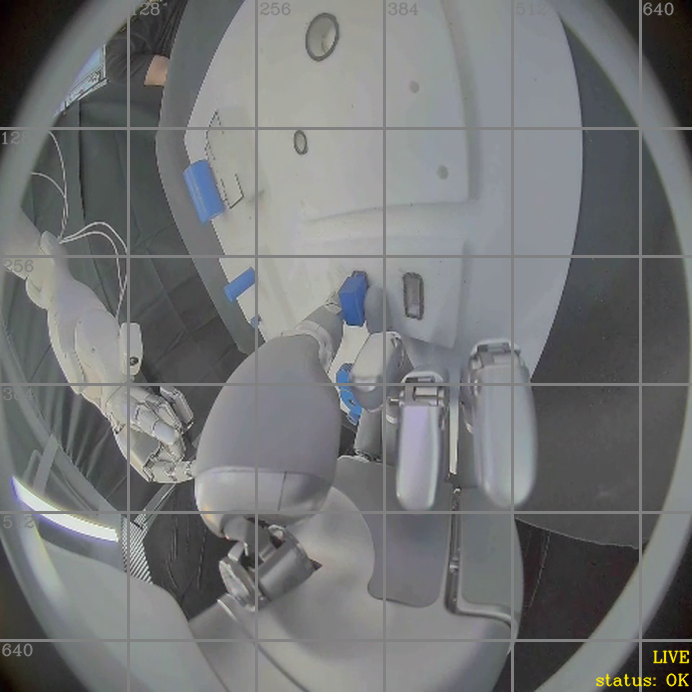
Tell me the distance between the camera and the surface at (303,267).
Around 6.3 inches

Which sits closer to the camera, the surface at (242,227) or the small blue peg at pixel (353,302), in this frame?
The small blue peg at pixel (353,302)

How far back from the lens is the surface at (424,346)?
Around 5.1 inches

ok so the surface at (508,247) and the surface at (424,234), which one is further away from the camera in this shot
The surface at (424,234)

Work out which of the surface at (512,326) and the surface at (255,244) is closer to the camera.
The surface at (512,326)

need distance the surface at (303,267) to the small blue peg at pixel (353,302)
Around 2.9 inches

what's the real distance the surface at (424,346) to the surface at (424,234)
Around 2.5 inches

